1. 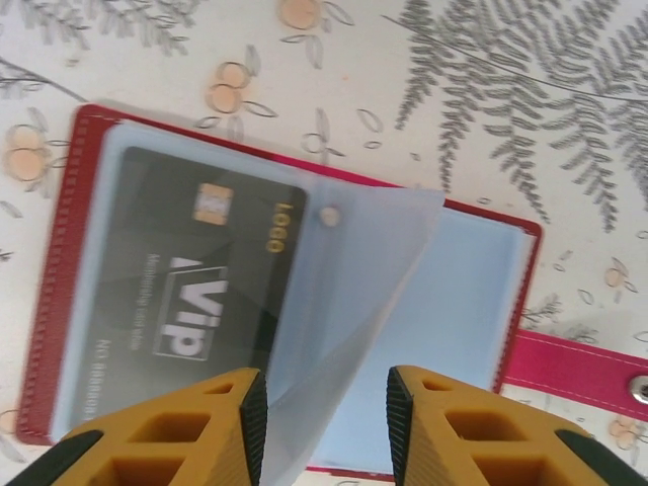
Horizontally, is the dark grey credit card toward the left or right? left
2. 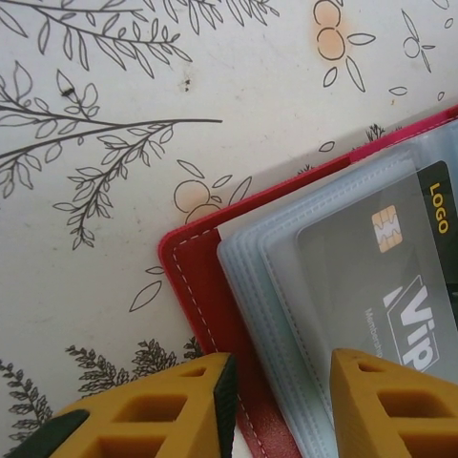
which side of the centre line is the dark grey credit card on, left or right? right
